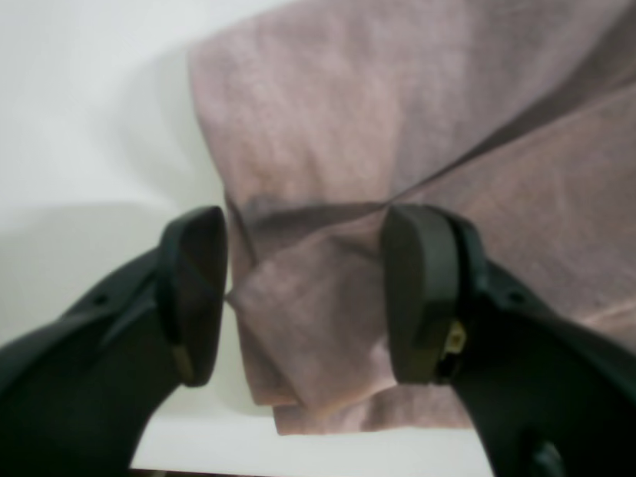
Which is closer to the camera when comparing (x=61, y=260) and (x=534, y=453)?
(x=534, y=453)

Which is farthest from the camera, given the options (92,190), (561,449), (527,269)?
(92,190)

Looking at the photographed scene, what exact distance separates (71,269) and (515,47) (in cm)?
18.2

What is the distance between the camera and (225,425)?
17.3 centimetres

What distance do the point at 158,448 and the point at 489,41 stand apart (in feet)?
0.668

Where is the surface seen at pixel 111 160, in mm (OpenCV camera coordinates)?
(-78, -29, 158)

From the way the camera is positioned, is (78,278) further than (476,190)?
Yes

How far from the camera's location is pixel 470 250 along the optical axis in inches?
3.32

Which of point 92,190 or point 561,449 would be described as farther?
point 92,190

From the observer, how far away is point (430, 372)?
90 millimetres

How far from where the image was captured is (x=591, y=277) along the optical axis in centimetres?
12.1

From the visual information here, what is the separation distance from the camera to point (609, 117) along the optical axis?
12.0 centimetres

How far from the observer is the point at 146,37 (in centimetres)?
14.5

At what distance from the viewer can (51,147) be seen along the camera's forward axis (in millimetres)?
163

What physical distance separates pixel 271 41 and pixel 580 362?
117 millimetres

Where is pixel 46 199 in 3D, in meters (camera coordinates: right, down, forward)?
(-0.110, -0.016, 0.169)

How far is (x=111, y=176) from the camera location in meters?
0.160

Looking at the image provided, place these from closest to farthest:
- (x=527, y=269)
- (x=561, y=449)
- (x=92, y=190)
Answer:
1. (x=561, y=449)
2. (x=527, y=269)
3. (x=92, y=190)

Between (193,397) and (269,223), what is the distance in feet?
0.313

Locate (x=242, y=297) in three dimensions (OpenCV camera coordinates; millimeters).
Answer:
(-22, 17, 121)

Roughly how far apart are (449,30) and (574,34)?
0.033 m

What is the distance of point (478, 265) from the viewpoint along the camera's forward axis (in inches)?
3.28

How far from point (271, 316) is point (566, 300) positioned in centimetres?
8.3
